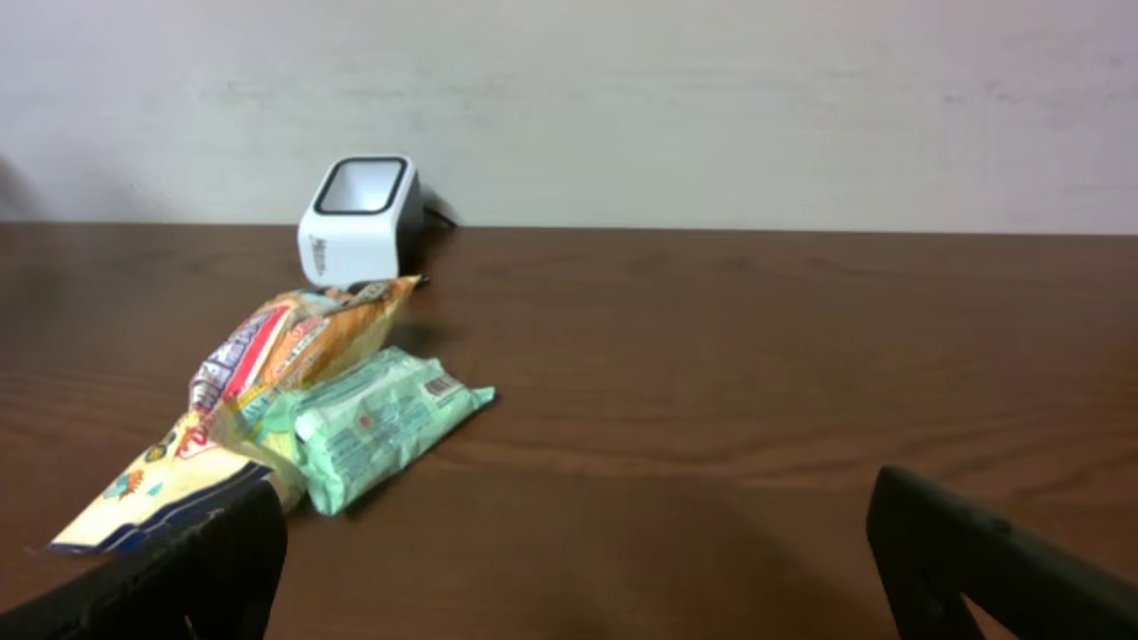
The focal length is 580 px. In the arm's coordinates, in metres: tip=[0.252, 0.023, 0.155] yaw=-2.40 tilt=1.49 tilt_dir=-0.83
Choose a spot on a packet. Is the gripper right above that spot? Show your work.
Packet: pixel (374, 416)
Where the gripper would land: below the picture
Offset right in the picture ≈ -0.110 m
Offset up in the picture ≈ 0.182 m
Picture right, in the arm's axes = (cos(yaw), sin(yaw)) = (cos(-2.40), sin(-2.40)) = (-0.737, -0.675)
Picture up, in the arm's axes = (-sin(yaw), cos(yaw)) = (0.675, -0.737)
Move = offset right × picture right + offset up × picture up = -0.110 × (-0.737, -0.675) + 0.182 × (0.675, -0.737) = (0.204, -0.060) m
Target = tip + move = (0.252, 0.023) + (0.204, -0.060) = (0.456, -0.037) m
Distance to move = √(0.204² + (-0.060)²) = 0.213 m
Lined up (within 0.02 m)? 0.213 ≥ 0.02, so no
